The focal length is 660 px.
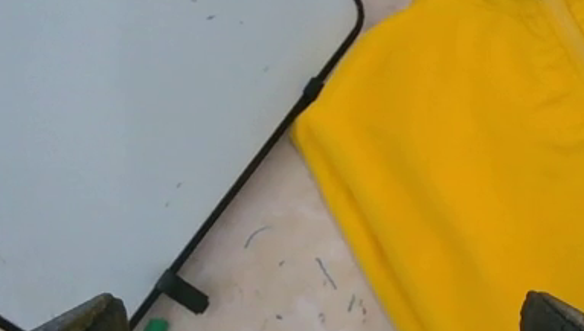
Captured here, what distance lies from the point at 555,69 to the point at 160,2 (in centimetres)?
23.2

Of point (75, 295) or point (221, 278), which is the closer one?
point (75, 295)

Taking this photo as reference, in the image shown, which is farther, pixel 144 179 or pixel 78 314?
pixel 144 179

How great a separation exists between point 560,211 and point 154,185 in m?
0.227

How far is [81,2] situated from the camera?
1.183 feet

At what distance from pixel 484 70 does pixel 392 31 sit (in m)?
0.061

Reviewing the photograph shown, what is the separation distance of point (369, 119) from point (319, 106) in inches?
1.38

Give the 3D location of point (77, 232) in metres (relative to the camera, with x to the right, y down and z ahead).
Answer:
(-0.118, 0.038, 0.372)

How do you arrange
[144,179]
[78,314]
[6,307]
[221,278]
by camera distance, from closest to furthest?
1. [78,314]
2. [6,307]
3. [144,179]
4. [221,278]

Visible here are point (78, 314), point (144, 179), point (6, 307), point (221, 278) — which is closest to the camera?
point (78, 314)

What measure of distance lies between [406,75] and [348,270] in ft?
0.400

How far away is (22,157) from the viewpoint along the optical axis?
35.5 cm

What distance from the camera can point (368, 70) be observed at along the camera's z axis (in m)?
0.396

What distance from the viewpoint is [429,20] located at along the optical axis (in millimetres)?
406

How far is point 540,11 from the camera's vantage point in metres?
0.411

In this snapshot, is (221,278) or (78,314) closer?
(78,314)

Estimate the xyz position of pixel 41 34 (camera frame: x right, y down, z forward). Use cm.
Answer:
(-12.6, -6.6, 35.0)

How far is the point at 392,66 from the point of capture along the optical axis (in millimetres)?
393

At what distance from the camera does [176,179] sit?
1.297 feet

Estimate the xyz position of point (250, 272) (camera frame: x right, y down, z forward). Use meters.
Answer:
(-0.025, 0.067, 0.413)

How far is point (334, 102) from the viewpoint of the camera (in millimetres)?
391

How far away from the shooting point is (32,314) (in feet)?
1.171

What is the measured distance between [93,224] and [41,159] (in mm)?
45
